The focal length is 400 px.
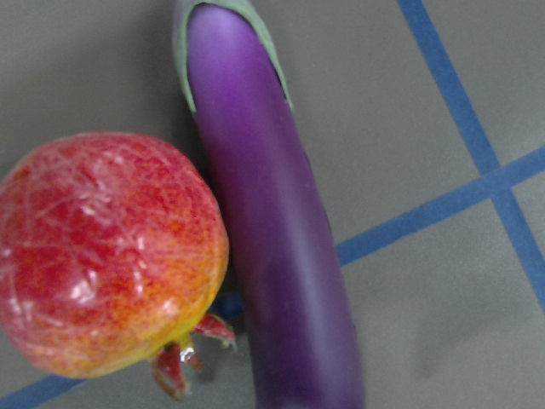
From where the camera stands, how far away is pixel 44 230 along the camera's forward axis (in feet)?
0.345

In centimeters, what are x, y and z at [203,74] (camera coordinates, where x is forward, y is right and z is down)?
(14.6, -2.5, -4.8)

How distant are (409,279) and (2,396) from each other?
0.188 metres

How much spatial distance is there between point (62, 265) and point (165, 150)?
48 mm

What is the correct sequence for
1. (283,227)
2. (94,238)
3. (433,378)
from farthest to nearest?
(433,378) → (283,227) → (94,238)

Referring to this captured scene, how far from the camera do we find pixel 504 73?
0.576 ft

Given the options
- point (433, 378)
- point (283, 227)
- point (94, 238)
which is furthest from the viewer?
point (433, 378)

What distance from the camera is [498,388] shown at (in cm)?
17.3

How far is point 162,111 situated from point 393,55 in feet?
0.349

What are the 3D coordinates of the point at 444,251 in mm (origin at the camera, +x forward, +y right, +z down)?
(174, 76, 20)

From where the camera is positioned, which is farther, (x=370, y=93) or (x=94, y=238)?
(x=370, y=93)

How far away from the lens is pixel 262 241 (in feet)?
0.454

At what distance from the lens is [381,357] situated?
0.569 ft

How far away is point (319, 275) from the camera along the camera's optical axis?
0.452 ft

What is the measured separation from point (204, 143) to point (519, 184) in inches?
5.42

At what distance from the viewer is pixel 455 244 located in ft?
0.572

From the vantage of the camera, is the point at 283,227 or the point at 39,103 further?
the point at 39,103

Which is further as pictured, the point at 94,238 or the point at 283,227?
the point at 283,227

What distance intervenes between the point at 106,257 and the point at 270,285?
0.182 ft

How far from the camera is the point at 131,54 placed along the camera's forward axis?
0.583 feet

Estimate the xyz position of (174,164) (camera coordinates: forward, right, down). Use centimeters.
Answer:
(12.9, -3.2, -1.4)

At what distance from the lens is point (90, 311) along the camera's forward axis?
0.346 ft

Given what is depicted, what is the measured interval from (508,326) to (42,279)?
18.2cm
